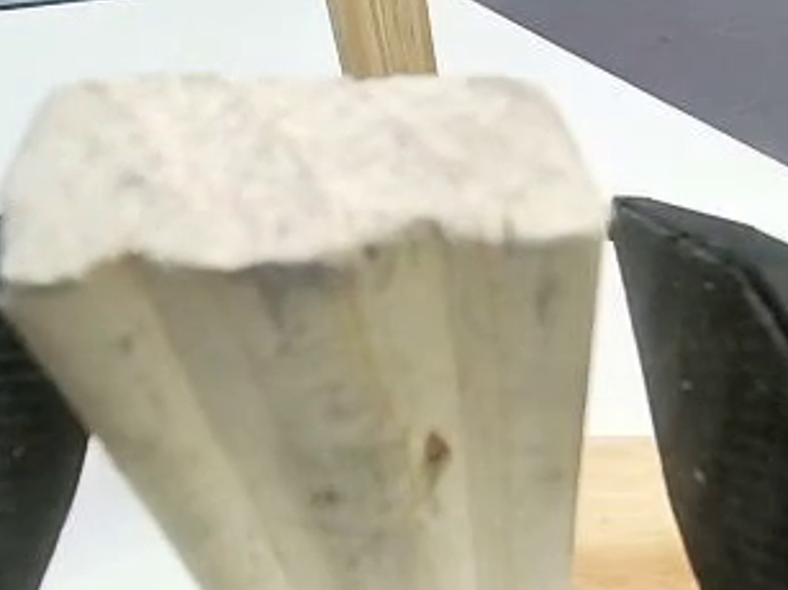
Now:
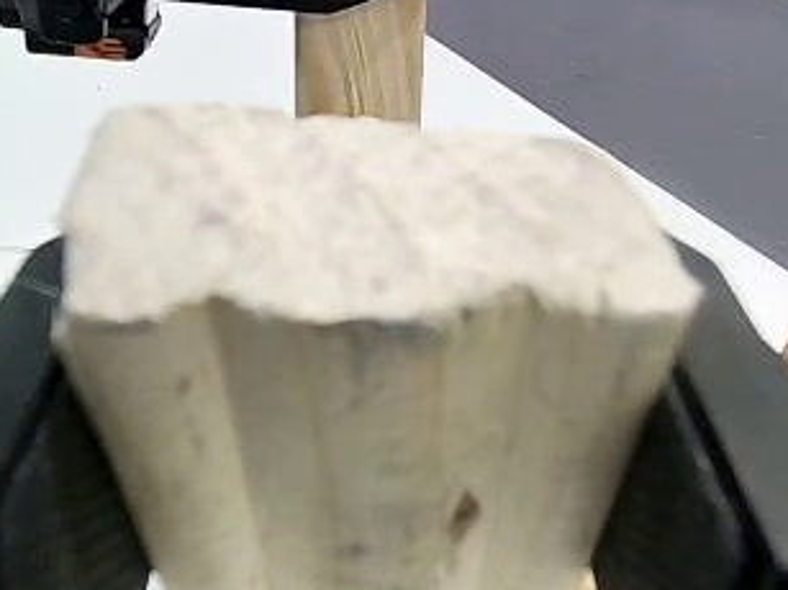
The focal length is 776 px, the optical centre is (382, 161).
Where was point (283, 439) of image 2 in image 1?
moved
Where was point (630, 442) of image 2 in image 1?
on the gripper
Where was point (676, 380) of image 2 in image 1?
on the gripper
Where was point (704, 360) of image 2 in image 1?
on the gripper
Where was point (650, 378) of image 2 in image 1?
on the gripper
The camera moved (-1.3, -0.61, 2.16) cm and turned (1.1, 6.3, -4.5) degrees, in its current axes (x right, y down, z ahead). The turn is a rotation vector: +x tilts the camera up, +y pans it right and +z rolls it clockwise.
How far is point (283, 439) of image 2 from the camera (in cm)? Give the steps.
In image 1: it moved, so can't triangulate
Depth by eye ≈ 6.3 cm
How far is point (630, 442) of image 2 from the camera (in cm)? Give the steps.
In image 1: it moves with the camera, so can't triangulate
Depth by eye ≈ 6.6 cm
